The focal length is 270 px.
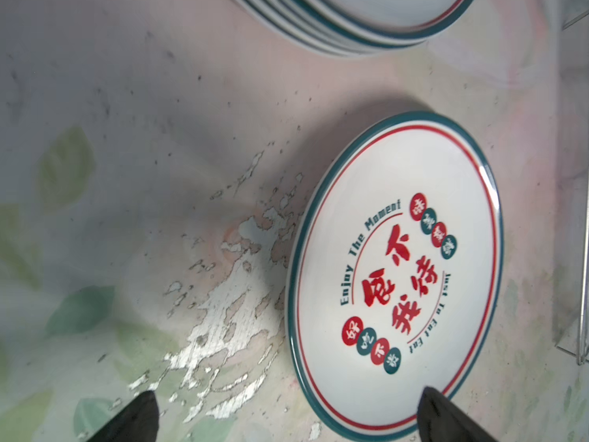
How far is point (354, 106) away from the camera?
0.560 feet

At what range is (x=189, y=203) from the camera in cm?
12.5

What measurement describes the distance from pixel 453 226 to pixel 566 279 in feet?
0.94

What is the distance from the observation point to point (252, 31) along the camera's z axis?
0.14 meters

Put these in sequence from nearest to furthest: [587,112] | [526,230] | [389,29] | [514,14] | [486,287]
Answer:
[389,29] → [486,287] → [514,14] → [526,230] → [587,112]

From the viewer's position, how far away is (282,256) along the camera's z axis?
0.494ft

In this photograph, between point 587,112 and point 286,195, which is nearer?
point 286,195

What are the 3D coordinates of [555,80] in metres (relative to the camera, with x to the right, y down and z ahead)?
(0.267, -0.132, 0.295)

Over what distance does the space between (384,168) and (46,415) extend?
0.669 feet

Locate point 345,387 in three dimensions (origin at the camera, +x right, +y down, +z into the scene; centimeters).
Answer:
(3.3, 10.1, 16.4)

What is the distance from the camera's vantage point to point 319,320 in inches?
6.34

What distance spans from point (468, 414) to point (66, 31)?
0.40 metres

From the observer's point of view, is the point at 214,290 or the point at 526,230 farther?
the point at 526,230

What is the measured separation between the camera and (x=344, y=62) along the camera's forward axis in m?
0.17

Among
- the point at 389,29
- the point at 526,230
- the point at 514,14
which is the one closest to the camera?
the point at 389,29

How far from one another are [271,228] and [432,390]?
0.10 meters

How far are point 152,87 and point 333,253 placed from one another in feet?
0.40

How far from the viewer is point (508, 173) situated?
26.6 centimetres

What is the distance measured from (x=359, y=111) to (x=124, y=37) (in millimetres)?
125

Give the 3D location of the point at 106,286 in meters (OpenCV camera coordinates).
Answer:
(-0.081, 0.026, 0.109)

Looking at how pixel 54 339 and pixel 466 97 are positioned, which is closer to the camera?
pixel 54 339

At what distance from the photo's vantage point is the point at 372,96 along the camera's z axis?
177 millimetres

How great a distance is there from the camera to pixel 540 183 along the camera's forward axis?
0.30 m
